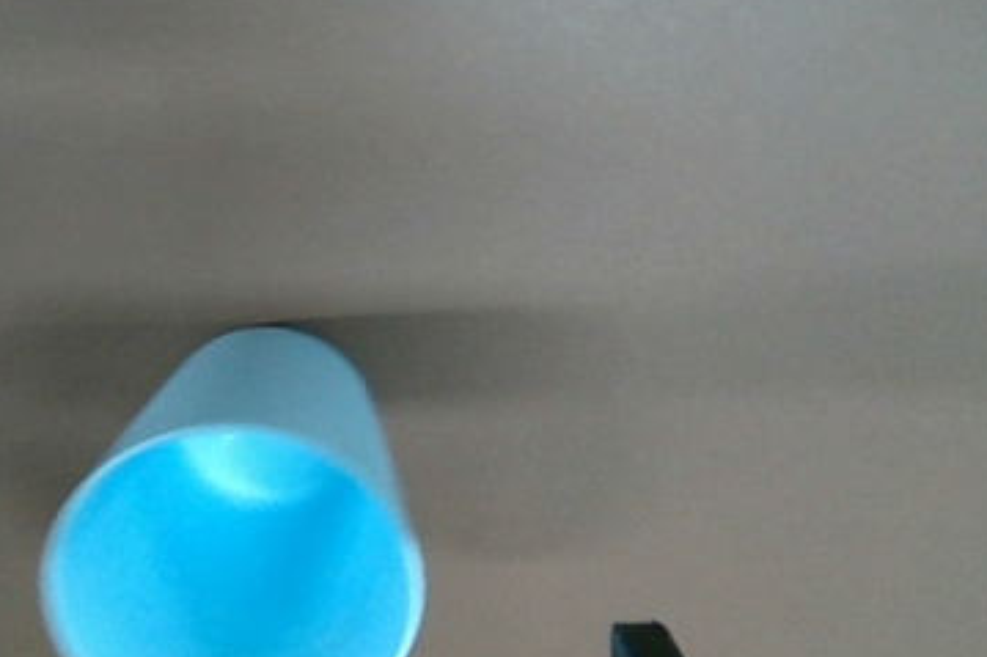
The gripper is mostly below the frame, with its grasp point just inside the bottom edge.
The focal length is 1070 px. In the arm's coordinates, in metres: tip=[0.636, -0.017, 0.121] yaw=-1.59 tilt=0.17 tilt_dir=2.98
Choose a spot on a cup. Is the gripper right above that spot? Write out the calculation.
Cup: pixel (235, 578)
Where the gripper would land: (327, 433)
Offset right in the picture ≈ -0.026 m
Offset up in the picture ≈ -0.057 m
Picture right, in the arm's axes = (cos(yaw), sin(yaw)) = (cos(-1.59), sin(-1.59)) = (-0.019, -1.000)
Picture up, in the arm's axes = (-sin(yaw), cos(yaw)) = (1.000, -0.019)
Move = offset right * picture right + offset up * picture up = -0.026 * (-0.019, -1.000) + (-0.057) * (1.000, -0.019) = (-0.057, 0.027) m
New position = tip + move = (0.636, -0.017) + (-0.057, 0.027) = (0.579, 0.010) m
Length of the move = sqrt((-0.057)^2 + 0.027^2) = 0.063 m
Lined up (within 0.02 m)? 0.063 >= 0.02, so no
